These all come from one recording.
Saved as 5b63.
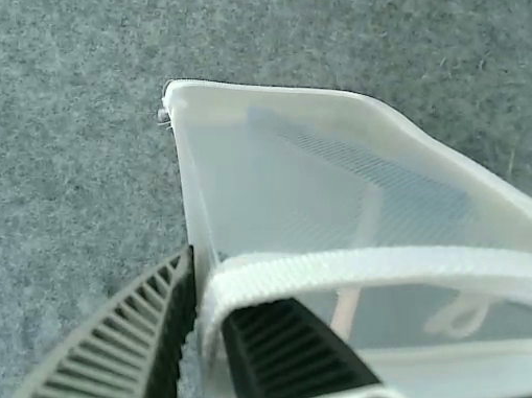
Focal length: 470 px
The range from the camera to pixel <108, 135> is 274 mm.
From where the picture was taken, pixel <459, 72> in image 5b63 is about 300 mm away.
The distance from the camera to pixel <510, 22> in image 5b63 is 307 mm.
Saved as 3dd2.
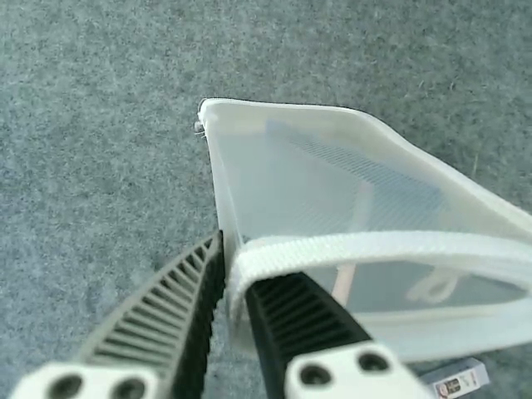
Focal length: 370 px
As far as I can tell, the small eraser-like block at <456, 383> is 272 mm from the camera.
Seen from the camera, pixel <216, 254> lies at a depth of 127 mm.
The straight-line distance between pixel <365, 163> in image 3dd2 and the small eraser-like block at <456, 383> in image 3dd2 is 172 mm.
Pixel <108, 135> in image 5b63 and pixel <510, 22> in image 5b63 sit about 258 mm from each other.
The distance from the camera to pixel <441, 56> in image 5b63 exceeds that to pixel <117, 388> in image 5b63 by 215 mm.
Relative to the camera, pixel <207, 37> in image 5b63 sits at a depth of 285 mm.
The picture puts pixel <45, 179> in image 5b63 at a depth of 268 mm.
